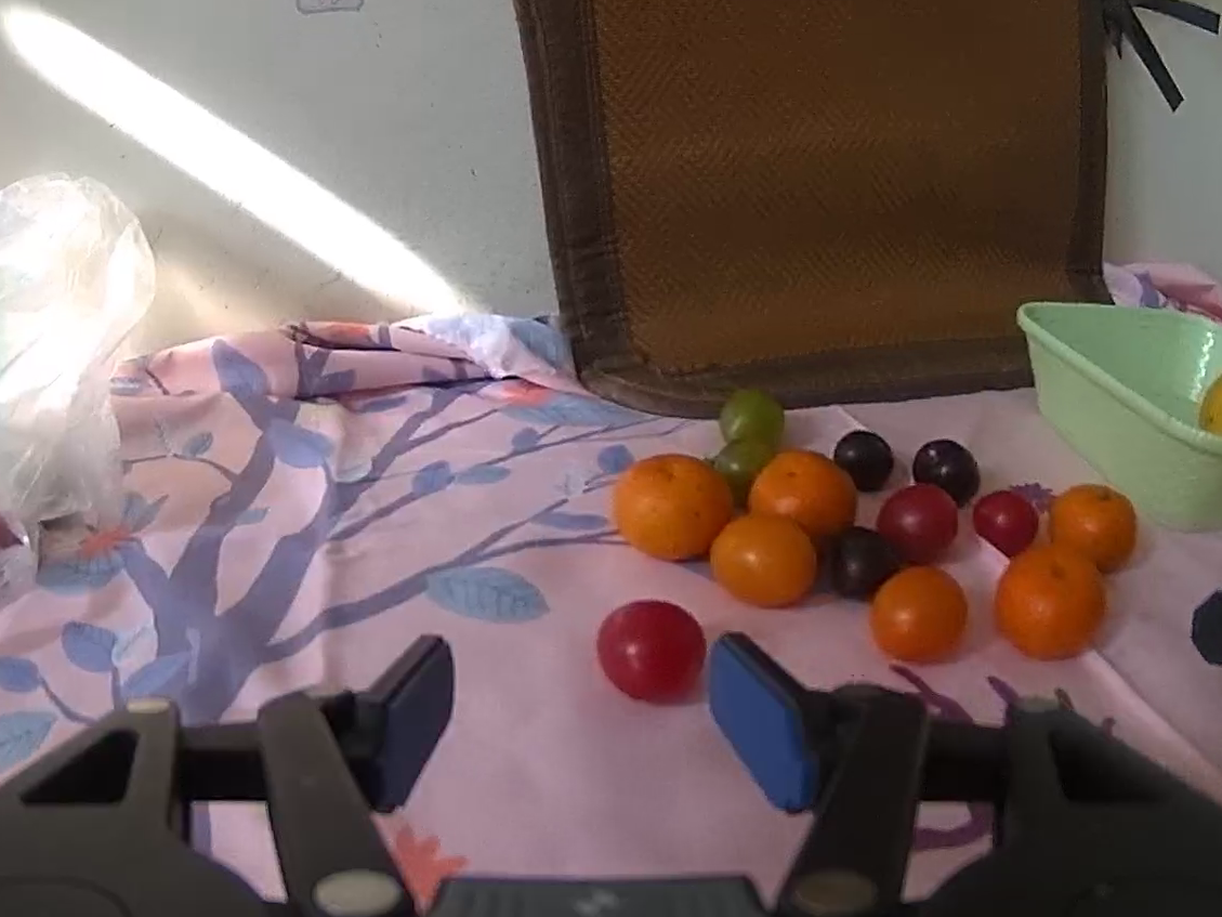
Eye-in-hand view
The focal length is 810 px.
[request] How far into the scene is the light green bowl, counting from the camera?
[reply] 27.7cm
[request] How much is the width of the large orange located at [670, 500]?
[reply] 4.2cm
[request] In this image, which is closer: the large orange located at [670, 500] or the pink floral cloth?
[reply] the large orange
